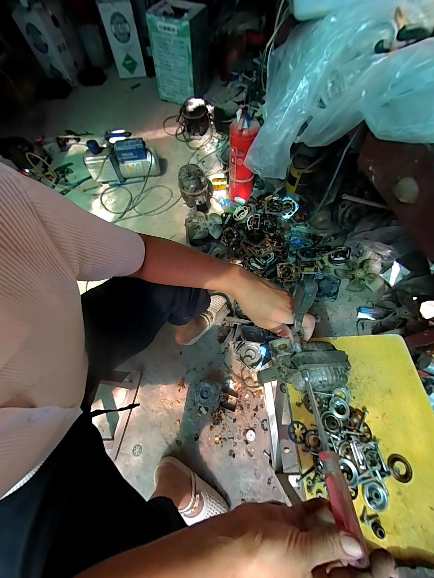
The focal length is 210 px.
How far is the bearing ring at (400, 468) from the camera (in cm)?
32.4
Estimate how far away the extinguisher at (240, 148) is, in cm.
99.8
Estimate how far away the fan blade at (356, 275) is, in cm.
93.5
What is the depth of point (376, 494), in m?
0.305
